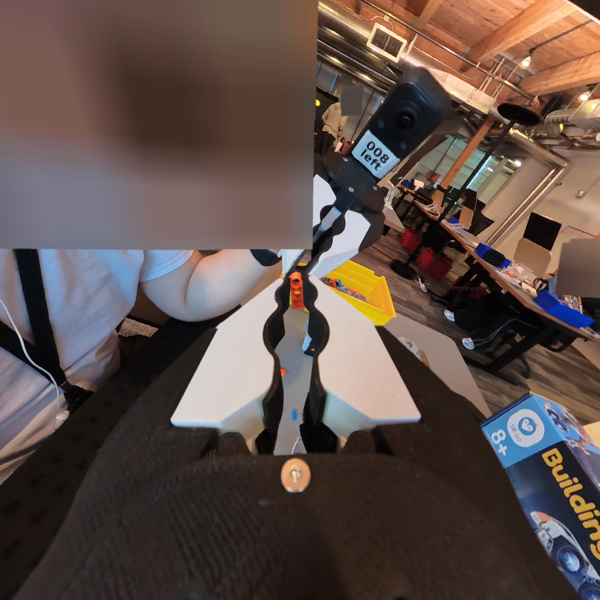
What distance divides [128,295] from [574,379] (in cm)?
452.2

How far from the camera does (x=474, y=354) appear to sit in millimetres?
2417

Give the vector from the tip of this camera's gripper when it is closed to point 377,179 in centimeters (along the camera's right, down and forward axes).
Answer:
(8.0, -10.8, 10.1)

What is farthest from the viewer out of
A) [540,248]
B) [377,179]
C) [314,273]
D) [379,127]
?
[540,248]

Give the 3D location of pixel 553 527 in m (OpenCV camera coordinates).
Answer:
(0.254, 0.229, 0.252)

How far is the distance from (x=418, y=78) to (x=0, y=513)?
0.481m

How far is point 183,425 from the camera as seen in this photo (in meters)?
0.063

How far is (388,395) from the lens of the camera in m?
0.070

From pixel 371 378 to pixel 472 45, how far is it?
7.792 m

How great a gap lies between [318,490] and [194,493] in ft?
0.077

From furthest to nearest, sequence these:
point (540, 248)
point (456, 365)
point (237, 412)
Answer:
point (540, 248)
point (456, 365)
point (237, 412)

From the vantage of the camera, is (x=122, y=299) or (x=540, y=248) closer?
(x=122, y=299)

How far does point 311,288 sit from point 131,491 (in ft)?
0.298

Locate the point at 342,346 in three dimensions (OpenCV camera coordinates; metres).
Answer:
(0.015, 0.016, 0.086)

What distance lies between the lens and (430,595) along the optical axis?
0.121ft

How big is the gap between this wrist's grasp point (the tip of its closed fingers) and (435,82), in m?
0.175

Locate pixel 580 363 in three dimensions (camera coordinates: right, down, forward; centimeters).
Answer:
(392.1, 89.5, 352.3)

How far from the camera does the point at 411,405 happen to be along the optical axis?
0.221ft

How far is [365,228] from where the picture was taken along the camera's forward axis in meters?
0.215

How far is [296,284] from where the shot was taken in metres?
0.139

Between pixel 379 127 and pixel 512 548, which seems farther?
pixel 379 127

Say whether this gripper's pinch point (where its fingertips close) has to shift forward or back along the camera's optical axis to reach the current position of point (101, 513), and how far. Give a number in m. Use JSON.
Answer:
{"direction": "back", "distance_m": 0.105}

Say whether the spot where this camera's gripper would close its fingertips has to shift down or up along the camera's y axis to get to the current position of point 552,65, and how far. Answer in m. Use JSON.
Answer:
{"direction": "up", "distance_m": 4.069}

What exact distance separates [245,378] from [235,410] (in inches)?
0.42

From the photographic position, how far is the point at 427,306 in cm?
290.6

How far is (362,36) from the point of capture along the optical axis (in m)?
4.860

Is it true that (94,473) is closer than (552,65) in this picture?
Yes
